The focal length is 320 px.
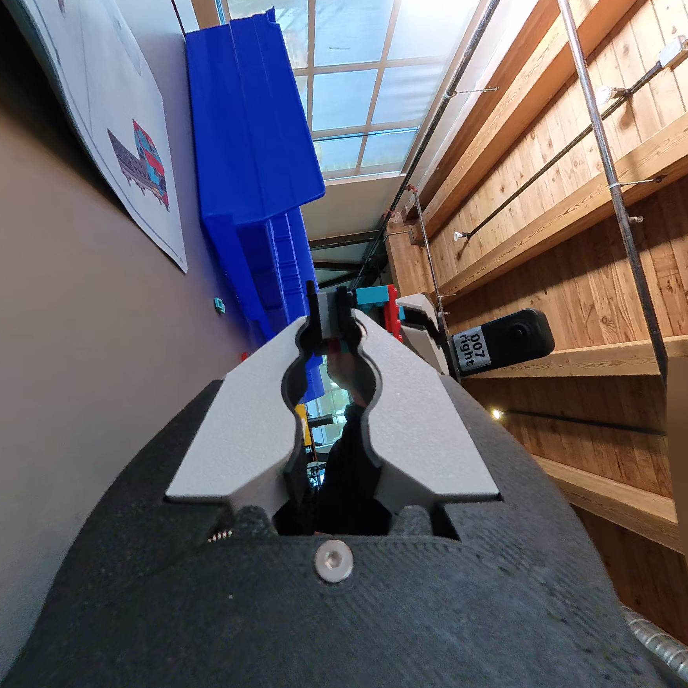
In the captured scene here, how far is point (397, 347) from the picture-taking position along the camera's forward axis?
108 millimetres

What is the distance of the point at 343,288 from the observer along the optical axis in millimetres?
134

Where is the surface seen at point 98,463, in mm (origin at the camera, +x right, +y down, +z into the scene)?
(-69, 33, 86)

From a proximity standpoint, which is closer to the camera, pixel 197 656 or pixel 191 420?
pixel 197 656

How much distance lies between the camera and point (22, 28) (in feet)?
0.223

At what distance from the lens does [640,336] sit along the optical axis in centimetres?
247.9

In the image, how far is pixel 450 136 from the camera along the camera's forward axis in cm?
385.0

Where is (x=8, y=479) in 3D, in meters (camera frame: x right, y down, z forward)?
(-0.067, 0.027, 0.060)

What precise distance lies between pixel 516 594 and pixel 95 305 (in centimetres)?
12.6

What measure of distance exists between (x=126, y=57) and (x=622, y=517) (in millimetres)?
3680

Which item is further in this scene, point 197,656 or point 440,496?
point 440,496

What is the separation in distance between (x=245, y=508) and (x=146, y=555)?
0.018 metres

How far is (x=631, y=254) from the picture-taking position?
74.56 inches

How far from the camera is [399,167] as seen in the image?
449.1 centimetres

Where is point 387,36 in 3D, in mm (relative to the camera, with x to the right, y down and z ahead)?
(361, -2608, 2731)

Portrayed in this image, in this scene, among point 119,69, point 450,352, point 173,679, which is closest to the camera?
point 173,679

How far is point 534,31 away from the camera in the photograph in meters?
2.684

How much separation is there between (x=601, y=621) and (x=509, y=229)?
4248mm

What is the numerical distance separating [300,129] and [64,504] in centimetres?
31.1

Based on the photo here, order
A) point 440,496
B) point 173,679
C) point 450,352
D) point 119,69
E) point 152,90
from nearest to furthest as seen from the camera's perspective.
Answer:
point 173,679 → point 440,496 → point 119,69 → point 152,90 → point 450,352

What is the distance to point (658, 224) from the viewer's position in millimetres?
2235

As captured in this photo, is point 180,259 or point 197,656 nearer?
point 197,656

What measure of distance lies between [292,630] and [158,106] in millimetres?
273
